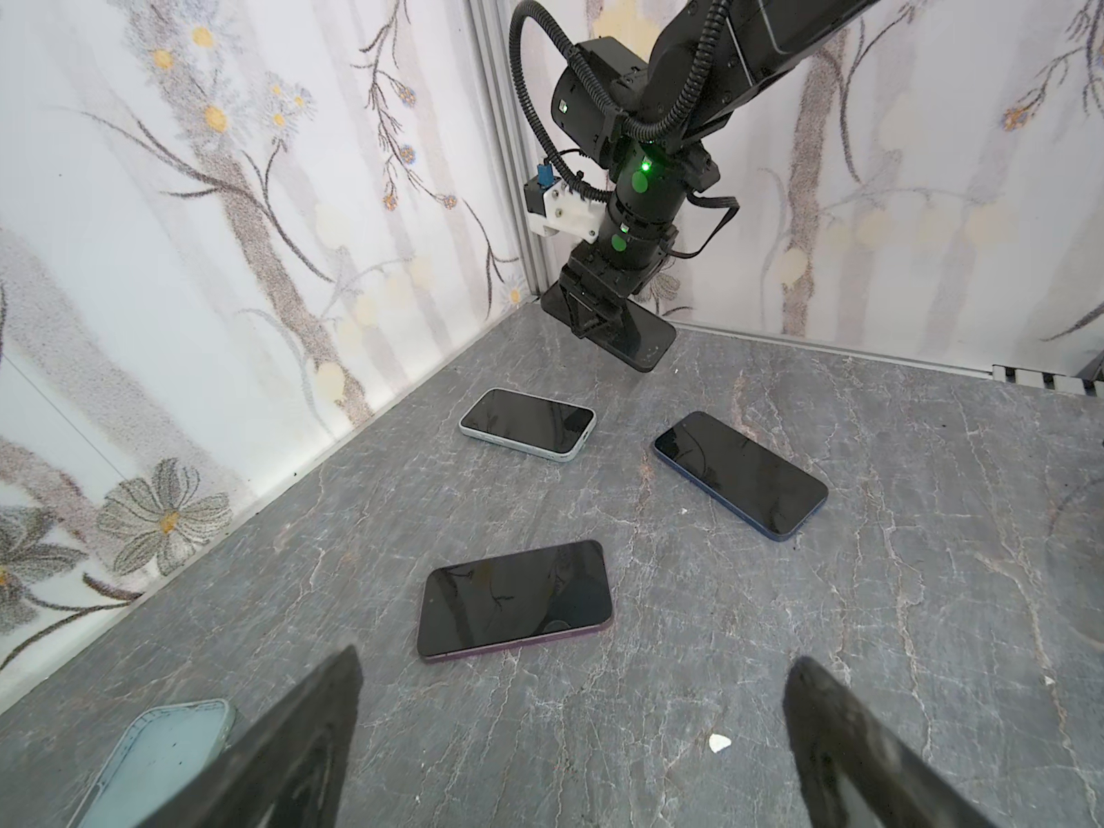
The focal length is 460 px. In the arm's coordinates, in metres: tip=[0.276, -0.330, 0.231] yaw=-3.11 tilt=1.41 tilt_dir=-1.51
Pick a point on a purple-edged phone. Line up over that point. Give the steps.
Purple-edged phone: pixel (530, 596)
Where the gripper would land: below the image
Gap right in the image ~ -0.064 m
Gap up in the image ~ 0.161 m
Image right, in the arm's axes = (cos(yaw), sin(yaw)) = (cos(-3.11), sin(-3.11)) = (-1.000, -0.032)
Image up, in the arm's axes = (-sin(yaw), cos(yaw)) = (0.032, -1.000)
Move = gap right * image right + gap up * image up = -0.064 * (-1.000, -0.032) + 0.161 * (0.032, -1.000) = (0.069, -0.159) m
New position = tip + move = (0.276, -0.330) + (0.069, -0.159) = (0.345, -0.489) m
Distance to move = sqrt(0.069**2 + (-0.159)**2) = 0.173 m
Lined up before the move (within 0.02 m)? 0.173 >= 0.02, so no
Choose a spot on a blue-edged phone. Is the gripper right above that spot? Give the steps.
Blue-edged phone: pixel (760, 484)
Where the gripper would land: below the image
Gap right in the image ~ 0.134 m
Gap up in the image ~ 0.240 m
Image right, in the arm's axes = (cos(yaw), sin(yaw)) = (cos(-3.11), sin(-3.11)) = (-1.000, -0.032)
Image up, in the arm's axes = (-sin(yaw), cos(yaw)) = (0.032, -1.000)
Move = gap right * image right + gap up * image up = 0.134 * (-1.000, -0.032) + 0.240 * (0.032, -1.000) = (-0.126, -0.244) m
New position = tip + move = (0.276, -0.330) + (-0.126, -0.244) = (0.150, -0.574) m
Distance to move = sqrt((-0.126)**2 + (-0.244)**2) = 0.275 m
Lined up (within 0.02 m)? 0.275 >= 0.02, so no
